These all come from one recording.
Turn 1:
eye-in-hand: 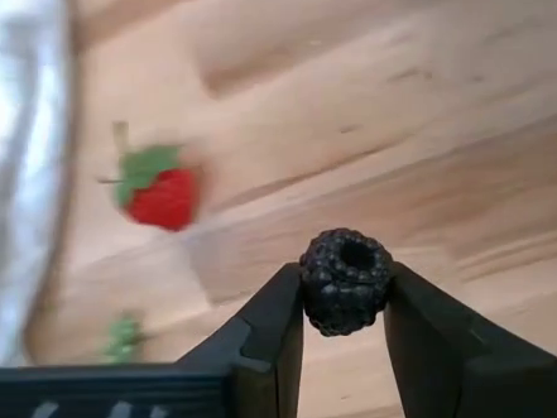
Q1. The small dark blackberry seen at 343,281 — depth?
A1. 95 millimetres

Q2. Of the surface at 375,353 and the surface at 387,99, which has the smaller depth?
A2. the surface at 387,99

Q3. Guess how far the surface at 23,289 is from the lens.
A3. 213 millimetres

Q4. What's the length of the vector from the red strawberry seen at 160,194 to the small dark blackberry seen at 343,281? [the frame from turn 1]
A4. 104 millimetres

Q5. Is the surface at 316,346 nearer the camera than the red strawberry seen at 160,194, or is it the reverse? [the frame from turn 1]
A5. the red strawberry seen at 160,194

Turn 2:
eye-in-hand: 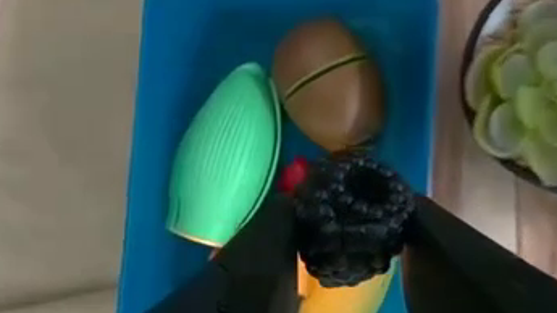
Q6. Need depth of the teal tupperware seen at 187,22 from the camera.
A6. 255 millimetres

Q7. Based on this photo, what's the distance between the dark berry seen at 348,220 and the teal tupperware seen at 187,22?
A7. 187 millimetres

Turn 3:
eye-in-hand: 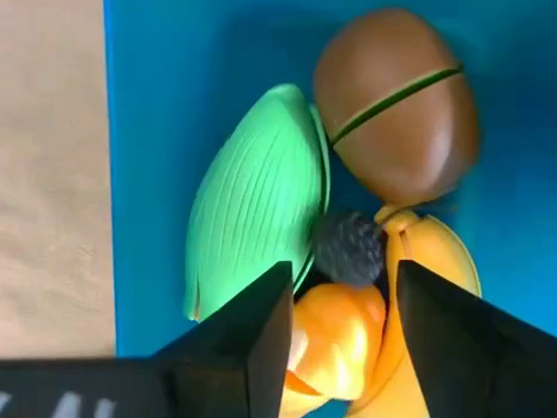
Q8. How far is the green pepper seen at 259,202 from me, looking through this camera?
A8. 128 millimetres

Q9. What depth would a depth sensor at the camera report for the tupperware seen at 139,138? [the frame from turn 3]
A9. 183 millimetres

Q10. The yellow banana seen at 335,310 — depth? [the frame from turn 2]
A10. 241 millimetres

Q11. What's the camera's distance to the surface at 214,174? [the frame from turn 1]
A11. 195 millimetres

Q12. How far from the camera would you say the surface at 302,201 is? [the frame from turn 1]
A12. 189 millimetres

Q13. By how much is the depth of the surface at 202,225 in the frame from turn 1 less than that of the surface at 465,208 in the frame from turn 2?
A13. 73 millimetres

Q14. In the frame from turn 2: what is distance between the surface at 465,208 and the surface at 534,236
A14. 38 millimetres

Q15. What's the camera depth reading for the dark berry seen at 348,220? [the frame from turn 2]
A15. 94 millimetres

